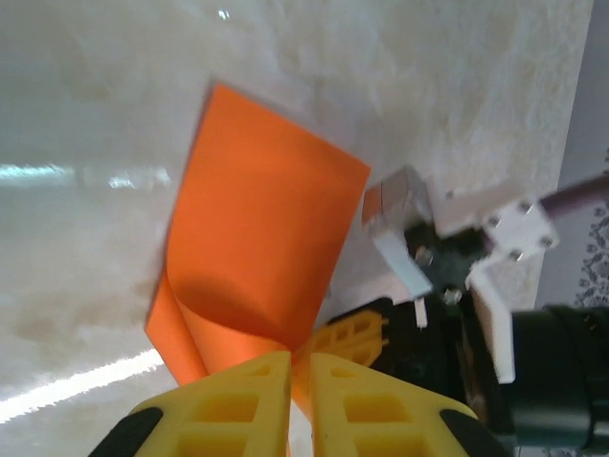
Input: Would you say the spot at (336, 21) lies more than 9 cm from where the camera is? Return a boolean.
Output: true
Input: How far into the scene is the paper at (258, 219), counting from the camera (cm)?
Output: Roughly 16.9 cm.
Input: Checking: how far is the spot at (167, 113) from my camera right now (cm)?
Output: I'd say 13.3 cm.
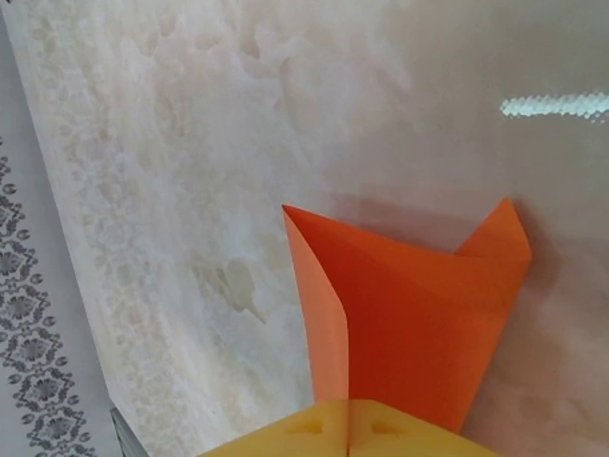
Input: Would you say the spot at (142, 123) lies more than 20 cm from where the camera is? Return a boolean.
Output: true
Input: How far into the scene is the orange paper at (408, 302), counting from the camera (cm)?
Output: Roughly 10.9 cm.
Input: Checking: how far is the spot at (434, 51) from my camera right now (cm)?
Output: I'd say 11.3 cm.
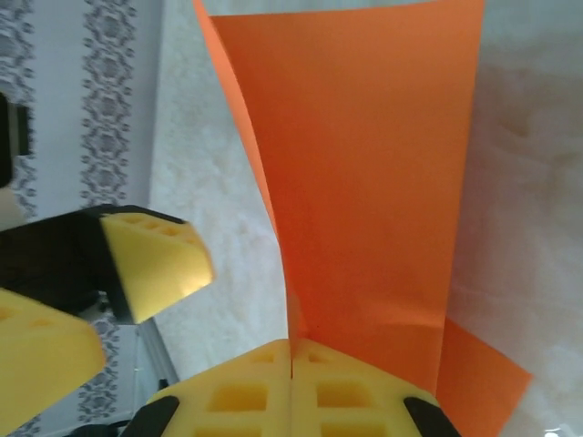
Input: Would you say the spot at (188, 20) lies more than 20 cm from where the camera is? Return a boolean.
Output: true
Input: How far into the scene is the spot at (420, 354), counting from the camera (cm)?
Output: Roughly 13.9 cm.
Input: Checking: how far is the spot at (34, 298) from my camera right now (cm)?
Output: I'd say 14.6 cm.
